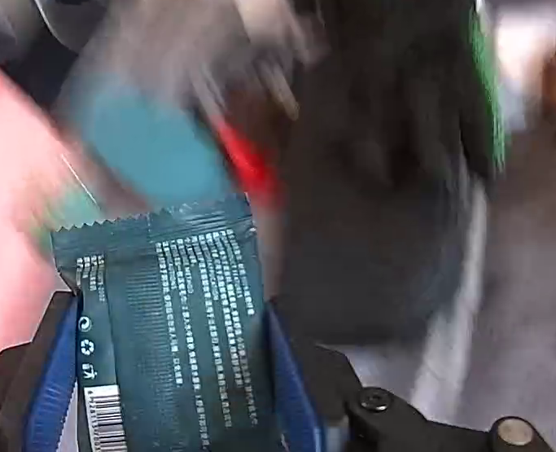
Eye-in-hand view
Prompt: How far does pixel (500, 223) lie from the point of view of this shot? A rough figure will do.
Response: The camera is separated from pixel (500, 223) by 262 mm.

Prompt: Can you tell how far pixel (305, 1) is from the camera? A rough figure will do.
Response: From the lens, pixel (305, 1) is about 338 mm away.

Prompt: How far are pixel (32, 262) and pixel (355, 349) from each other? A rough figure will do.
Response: The distance of pixel (32, 262) from pixel (355, 349) is about 314 mm.

